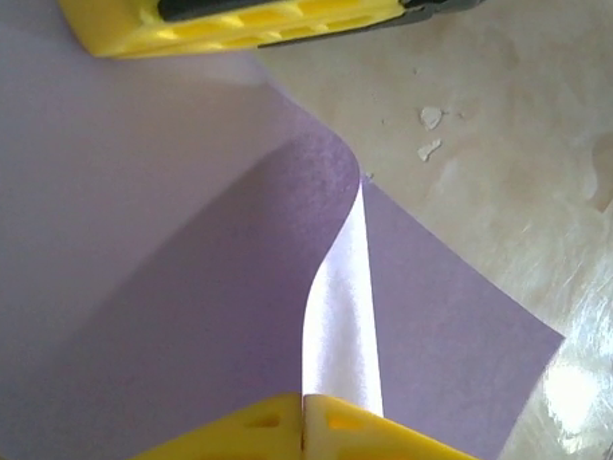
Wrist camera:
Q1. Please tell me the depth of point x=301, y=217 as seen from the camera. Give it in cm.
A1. Estimated at 13.3 centimetres.

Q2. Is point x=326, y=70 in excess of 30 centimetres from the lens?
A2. no

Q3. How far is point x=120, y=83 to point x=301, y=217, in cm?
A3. roughly 5.2 centimetres

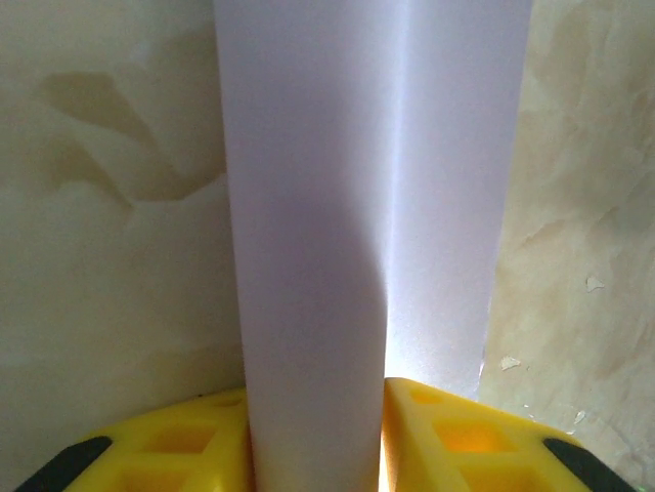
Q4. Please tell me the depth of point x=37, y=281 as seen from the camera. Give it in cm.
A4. Estimated at 6.2 centimetres.

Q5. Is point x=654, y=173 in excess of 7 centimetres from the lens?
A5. yes

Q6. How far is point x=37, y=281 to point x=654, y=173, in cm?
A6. roughly 20.6 centimetres

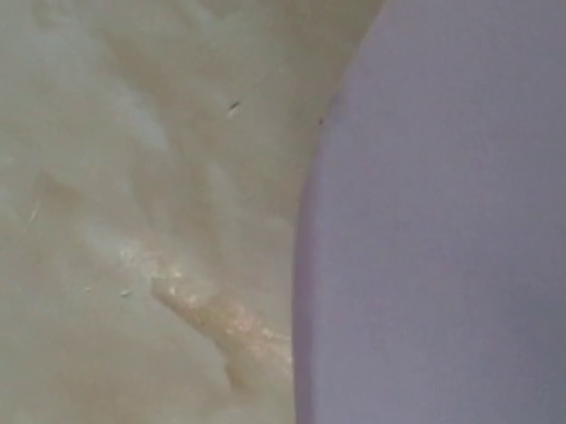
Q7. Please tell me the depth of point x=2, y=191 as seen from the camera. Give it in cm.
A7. Estimated at 14.8 centimetres.

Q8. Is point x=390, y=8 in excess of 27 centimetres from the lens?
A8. no

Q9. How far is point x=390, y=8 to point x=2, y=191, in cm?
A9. roughly 8.6 centimetres

